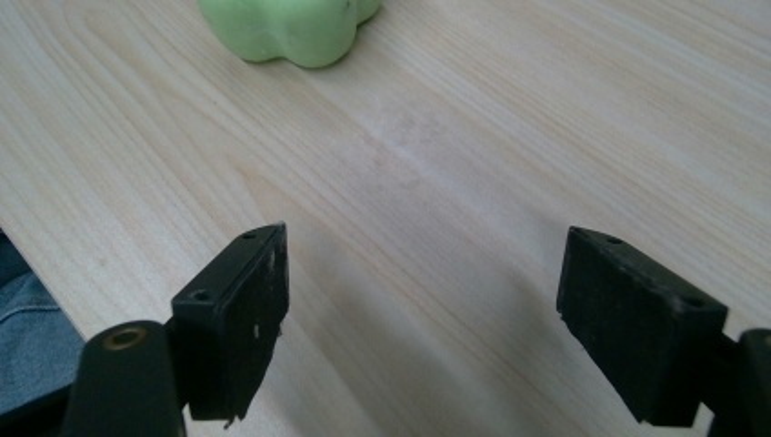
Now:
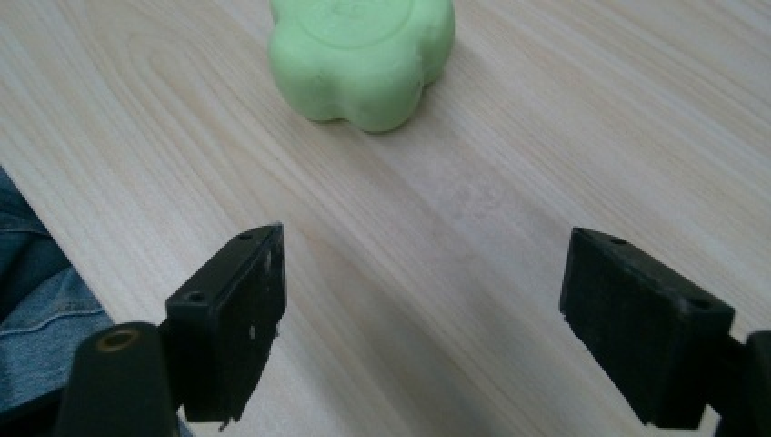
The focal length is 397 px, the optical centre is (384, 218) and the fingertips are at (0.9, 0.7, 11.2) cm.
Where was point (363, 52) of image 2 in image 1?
out of view
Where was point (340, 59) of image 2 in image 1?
out of view
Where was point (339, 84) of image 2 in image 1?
[262, 4]
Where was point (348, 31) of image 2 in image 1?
out of view
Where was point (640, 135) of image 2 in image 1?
[592, 54]
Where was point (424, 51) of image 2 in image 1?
out of view
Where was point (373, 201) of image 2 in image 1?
[314, 135]
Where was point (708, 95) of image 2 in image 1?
[659, 12]
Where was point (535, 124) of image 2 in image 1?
[481, 51]
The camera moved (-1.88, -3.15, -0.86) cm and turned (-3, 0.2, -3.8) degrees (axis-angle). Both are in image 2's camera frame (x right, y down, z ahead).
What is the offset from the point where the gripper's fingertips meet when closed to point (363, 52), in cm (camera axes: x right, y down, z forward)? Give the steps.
Same point in image 1: out of view, so can't triangulate
Depth by eye ≈ 12.1 cm
Right of the camera = (x − centre x) × depth ÷ focal length = (363 − 384) × 12.1 ÷ 397 = -0.6 cm
Down from the camera = (y − centre y) × depth ÷ focal length = (52 − 218) × 12.1 ÷ 397 = -5.1 cm
From the fingertips = (right, down, depth) − fingertips = (-0.6, -5.1, 12.1) − (0.9, 0.7, 11.2) = (-1.5, -5.8, 0.9) cm
Between the fingers? no
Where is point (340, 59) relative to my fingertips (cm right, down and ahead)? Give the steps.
Same point in image 1: out of view, so can't triangulate
Depth by eye ≈ 12.2 cm
Right of the camera = (x − centre x) × depth ÷ focal length = (340 − 384) × 12.2 ÷ 397 = -1.4 cm
Down from the camera = (y − centre y) × depth ÷ focal length = (59 − 218) × 12.2 ÷ 397 = -4.9 cm
From the fingertips = (right, down, depth) − fingertips = (-1.4, -4.9, 12.2) − (0.9, 0.7, 11.2) = (-2.3, -5.6, 1.0) cm
Between the fingers? no
